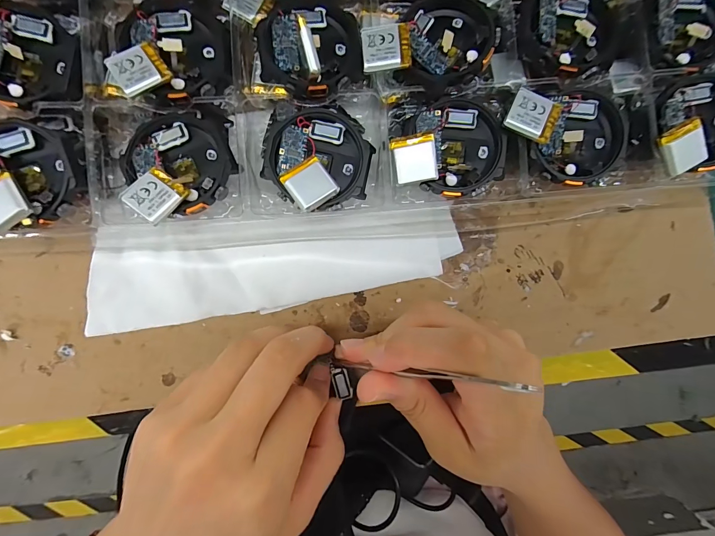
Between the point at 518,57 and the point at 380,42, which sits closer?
the point at 380,42

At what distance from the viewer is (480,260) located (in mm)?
213

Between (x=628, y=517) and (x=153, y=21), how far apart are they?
1408mm

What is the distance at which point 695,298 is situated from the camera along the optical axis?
0.217 m

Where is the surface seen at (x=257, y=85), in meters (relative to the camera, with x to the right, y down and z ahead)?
(-0.053, -0.097, 0.186)

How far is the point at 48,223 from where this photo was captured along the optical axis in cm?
16.9

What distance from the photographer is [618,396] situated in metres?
1.026

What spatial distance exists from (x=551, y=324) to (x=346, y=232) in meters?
0.136

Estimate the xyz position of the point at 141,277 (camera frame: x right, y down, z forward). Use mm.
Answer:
(-122, 5, 198)

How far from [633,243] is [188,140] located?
10.44 inches

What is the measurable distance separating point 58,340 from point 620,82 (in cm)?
34.6

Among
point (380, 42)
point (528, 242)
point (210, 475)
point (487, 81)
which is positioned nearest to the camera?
point (210, 475)

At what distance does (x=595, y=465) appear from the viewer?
100.5cm

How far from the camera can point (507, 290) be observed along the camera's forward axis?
0.213 metres

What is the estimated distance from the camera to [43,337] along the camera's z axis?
197 millimetres

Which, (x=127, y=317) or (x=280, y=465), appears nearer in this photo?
(x=280, y=465)

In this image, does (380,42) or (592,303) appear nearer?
(380,42)

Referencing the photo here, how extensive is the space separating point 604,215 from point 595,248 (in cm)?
2.1

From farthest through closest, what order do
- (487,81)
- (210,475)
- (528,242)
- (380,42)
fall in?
(528,242) → (487,81) → (380,42) → (210,475)

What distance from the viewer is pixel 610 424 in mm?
1016

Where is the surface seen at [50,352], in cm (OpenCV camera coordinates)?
(-17.2, 4.7, 19.6)

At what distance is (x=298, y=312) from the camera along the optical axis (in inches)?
8.07

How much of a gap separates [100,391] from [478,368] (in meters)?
0.204
